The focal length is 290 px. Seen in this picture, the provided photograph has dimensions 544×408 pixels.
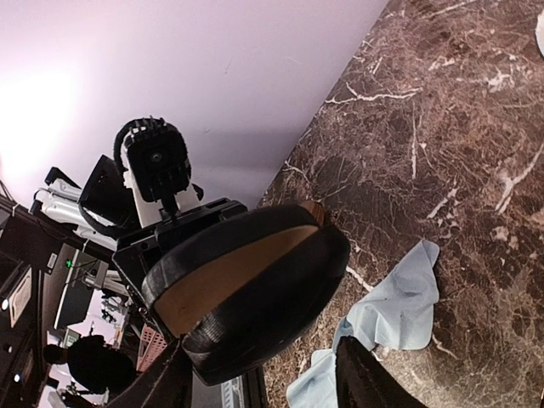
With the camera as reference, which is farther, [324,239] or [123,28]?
[123,28]

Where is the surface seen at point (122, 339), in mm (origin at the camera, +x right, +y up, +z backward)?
(-1692, -1614, -2965)

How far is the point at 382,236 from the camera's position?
29.3 cm

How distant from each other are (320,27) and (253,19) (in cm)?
15.2

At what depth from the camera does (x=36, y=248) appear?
75.9 cm

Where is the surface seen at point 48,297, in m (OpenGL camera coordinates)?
(-4.242, -1.835, -4.475)

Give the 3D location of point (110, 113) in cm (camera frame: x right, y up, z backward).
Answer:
(-35.5, 21.2, -59.2)

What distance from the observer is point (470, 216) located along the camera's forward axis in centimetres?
20.3

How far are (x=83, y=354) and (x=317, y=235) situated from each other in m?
2.925

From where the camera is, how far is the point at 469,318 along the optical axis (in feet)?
0.550

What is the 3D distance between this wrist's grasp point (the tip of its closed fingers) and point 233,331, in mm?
22

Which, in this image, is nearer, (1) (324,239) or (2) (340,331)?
(1) (324,239)

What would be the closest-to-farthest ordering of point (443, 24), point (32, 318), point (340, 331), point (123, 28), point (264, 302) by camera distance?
point (264, 302), point (340, 331), point (443, 24), point (123, 28), point (32, 318)

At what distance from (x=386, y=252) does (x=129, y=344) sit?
3565mm

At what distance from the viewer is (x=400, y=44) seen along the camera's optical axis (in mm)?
398

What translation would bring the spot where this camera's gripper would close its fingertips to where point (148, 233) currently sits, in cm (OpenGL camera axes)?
(-9.0, 3.0, -12.1)

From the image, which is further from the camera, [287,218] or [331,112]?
[331,112]

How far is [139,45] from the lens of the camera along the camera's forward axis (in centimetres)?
53.4

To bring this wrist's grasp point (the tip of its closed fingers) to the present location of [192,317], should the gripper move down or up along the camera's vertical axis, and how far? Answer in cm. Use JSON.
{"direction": "up", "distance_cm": 1.8}

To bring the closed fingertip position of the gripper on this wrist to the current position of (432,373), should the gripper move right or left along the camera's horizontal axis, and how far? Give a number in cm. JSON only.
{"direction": "right", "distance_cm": 12.8}

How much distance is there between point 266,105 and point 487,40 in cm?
47.9

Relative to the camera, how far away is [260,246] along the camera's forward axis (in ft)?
0.284

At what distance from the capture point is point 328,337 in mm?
296

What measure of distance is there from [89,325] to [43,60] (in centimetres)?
331.7

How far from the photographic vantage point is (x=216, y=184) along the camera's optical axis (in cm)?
71.0

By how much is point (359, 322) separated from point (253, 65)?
0.553m

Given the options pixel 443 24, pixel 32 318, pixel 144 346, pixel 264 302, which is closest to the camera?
pixel 264 302
